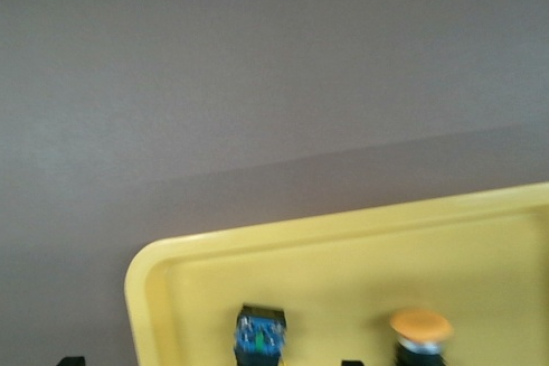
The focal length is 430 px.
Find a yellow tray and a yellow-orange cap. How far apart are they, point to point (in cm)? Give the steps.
Yellow tray: at (503, 261), depth ≈ 31.4 cm
Yellow-orange cap: at (420, 326), depth ≈ 30.0 cm
Offset in the image plane ≈ 7.9 cm
Depth offset = 31.4 − 30.0 = 1.4 cm
Total distance = √(offset in the image plane² + depth offset²) = √(7.9² + 1.4²) = 8.0 cm
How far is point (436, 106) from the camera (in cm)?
30.6
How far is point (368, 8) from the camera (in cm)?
30.2
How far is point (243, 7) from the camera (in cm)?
31.0
